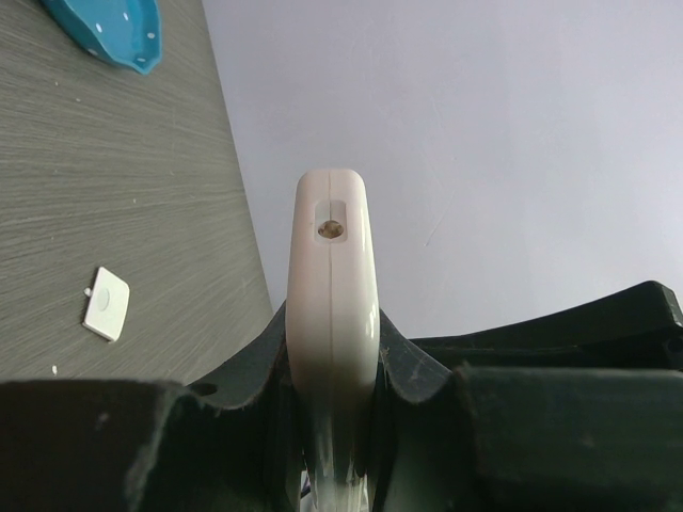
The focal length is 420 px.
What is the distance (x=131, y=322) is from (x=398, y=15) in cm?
67.0

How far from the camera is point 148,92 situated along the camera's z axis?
0.441 metres

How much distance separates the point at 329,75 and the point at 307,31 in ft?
0.273

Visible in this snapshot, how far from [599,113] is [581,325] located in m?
0.740

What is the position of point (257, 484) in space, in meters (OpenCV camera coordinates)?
(-0.013, 0.034, 0.062)

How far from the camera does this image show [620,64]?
0.727m

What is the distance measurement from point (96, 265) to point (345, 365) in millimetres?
300

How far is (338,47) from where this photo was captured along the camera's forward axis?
28.95 inches

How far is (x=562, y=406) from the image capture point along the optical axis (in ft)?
0.102

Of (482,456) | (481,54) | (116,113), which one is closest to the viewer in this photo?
(482,456)

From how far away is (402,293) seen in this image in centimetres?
80.5

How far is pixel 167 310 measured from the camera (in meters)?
0.396

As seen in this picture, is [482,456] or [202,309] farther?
[202,309]

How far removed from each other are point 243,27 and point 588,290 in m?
0.799

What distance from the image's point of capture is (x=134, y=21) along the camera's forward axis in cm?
41.7

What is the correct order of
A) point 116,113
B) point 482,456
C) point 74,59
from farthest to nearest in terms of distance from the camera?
point 116,113 > point 74,59 > point 482,456

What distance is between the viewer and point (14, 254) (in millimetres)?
238

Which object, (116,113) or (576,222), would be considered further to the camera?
(576,222)

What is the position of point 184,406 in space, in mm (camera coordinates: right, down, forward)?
(-13, 12, 34)

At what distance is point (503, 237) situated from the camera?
0.783m

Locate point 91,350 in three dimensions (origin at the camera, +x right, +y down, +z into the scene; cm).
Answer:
(-17.2, 6.3, 28.4)

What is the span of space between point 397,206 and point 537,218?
26.1 centimetres

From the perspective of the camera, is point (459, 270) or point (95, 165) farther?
point (459, 270)
